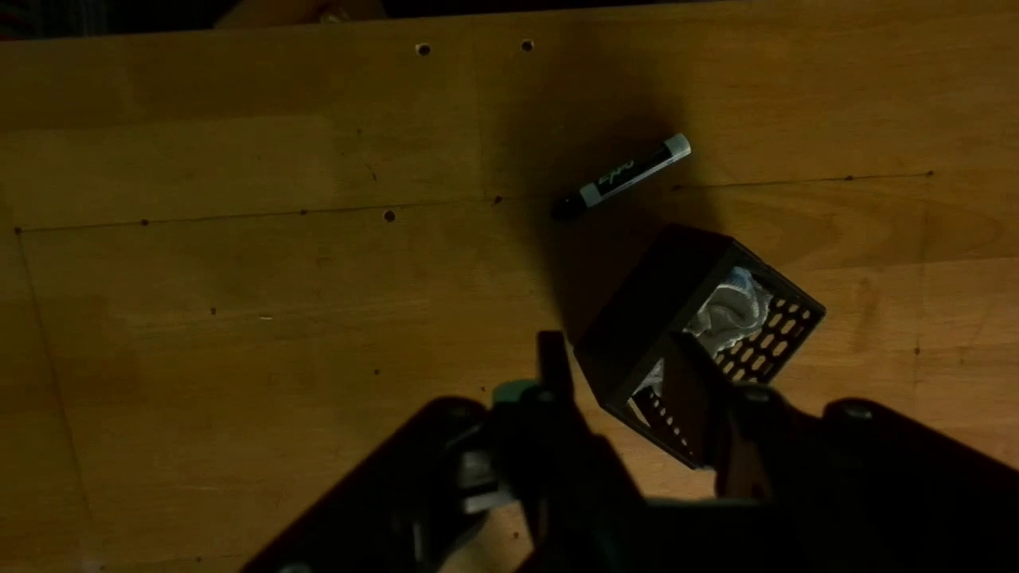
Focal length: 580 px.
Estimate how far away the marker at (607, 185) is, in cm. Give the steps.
Physical span ≈ 12.1 cm
Endpoints: (552, 216), (688, 141)
Span in the image = √((688 − 552)² + (216 − 141)²) = 155 px
Depth = focal length × physical span / span in the image = 580 × 12.1 / 155 = 45.3 cm
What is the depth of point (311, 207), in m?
0.474
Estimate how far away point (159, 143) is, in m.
0.461
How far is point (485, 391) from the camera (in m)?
0.509
